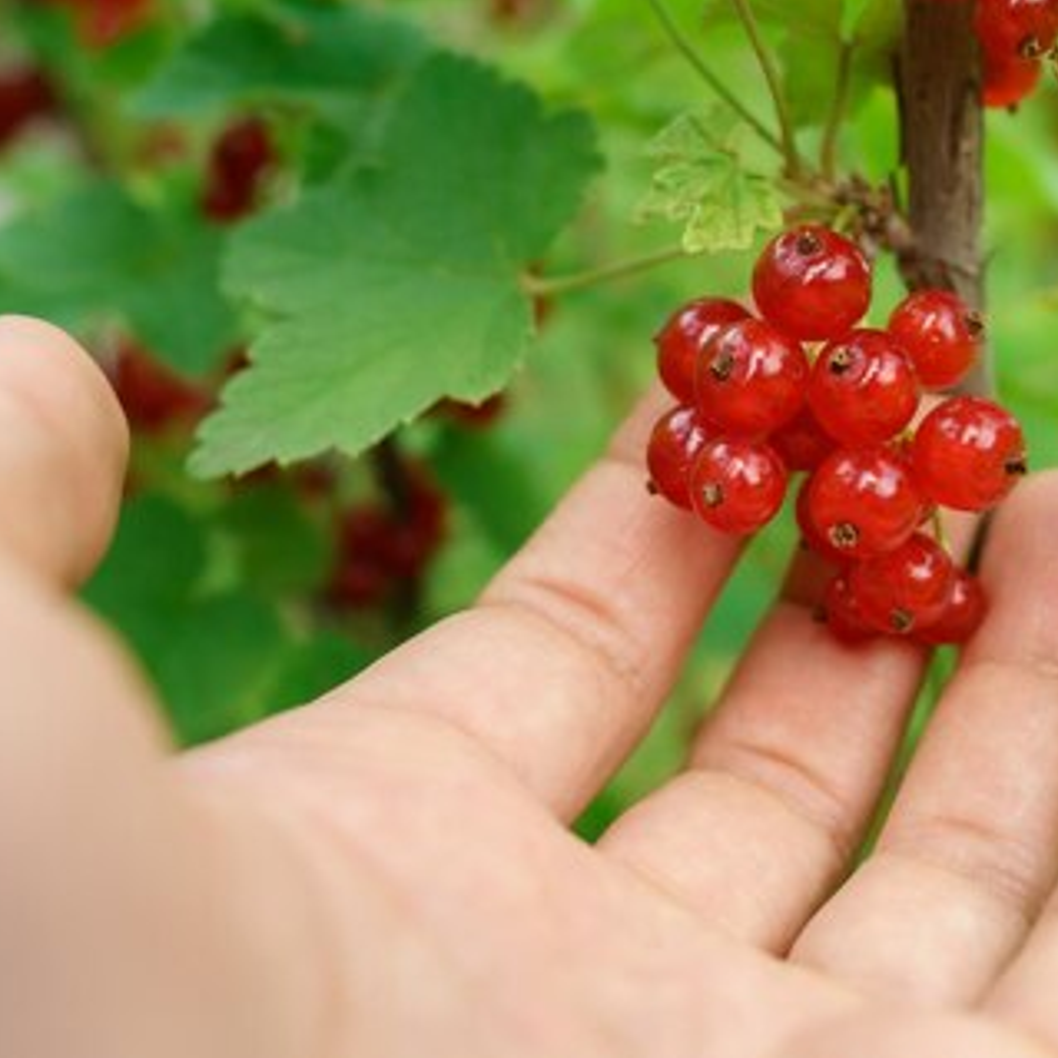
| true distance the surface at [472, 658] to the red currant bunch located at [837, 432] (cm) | 3.9 |
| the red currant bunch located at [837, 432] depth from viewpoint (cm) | 20.4 |
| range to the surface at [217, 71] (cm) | 25.8 |
